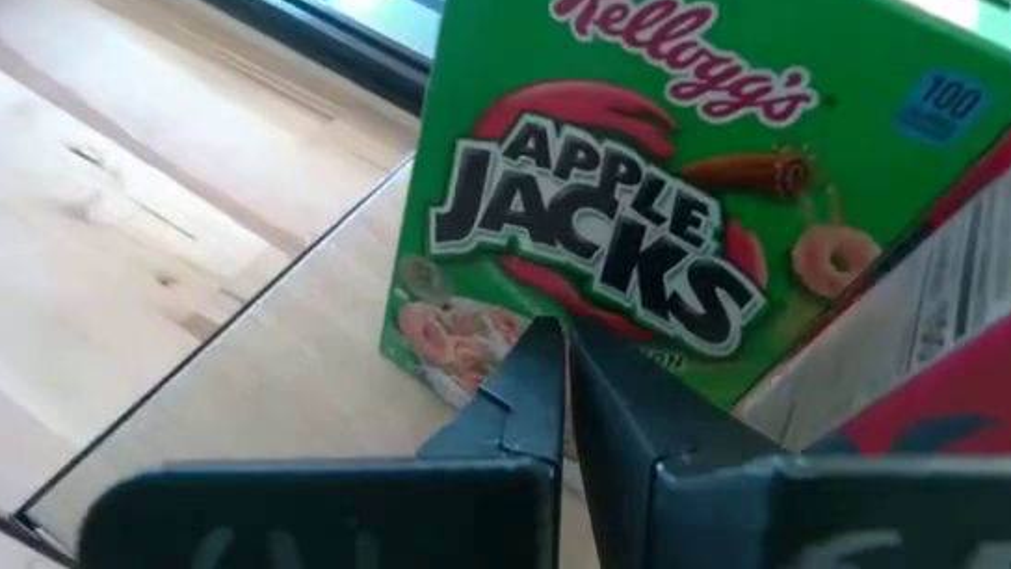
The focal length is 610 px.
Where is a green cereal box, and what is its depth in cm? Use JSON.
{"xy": [723, 86], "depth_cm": 7.6}
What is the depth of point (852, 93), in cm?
7.0
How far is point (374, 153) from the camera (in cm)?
27.1
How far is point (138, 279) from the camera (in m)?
0.211
